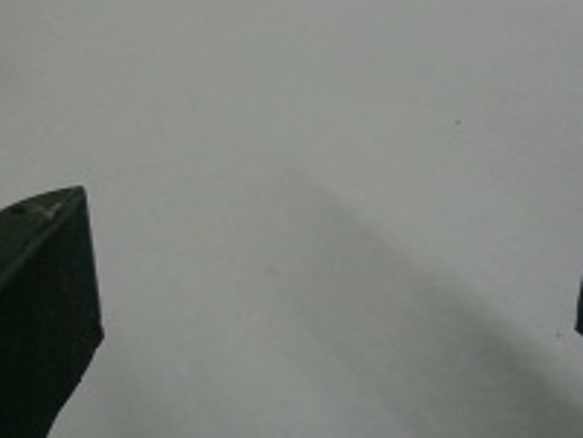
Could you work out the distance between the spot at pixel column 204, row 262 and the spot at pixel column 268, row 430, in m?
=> 0.046 m
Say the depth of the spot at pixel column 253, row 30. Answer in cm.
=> 19.6 cm
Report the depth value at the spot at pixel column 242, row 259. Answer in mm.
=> 158 mm
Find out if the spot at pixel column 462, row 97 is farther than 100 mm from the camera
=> yes
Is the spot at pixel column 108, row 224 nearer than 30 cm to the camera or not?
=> yes
